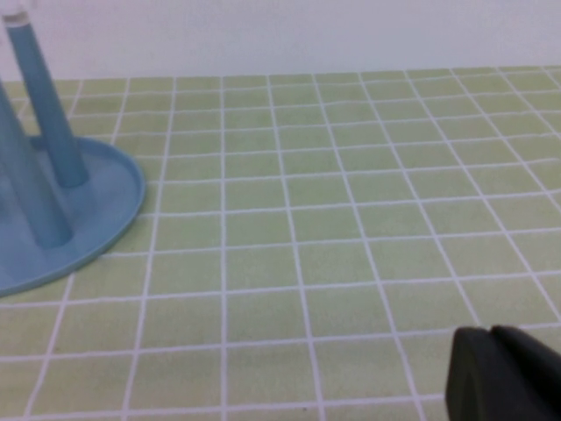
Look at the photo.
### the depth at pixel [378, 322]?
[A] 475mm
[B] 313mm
B

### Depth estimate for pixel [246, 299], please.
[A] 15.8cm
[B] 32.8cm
B

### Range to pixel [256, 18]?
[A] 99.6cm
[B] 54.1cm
B

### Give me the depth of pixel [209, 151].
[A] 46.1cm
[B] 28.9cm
A

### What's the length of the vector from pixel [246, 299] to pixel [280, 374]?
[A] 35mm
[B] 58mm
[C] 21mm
B

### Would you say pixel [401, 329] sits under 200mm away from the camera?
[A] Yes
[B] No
B

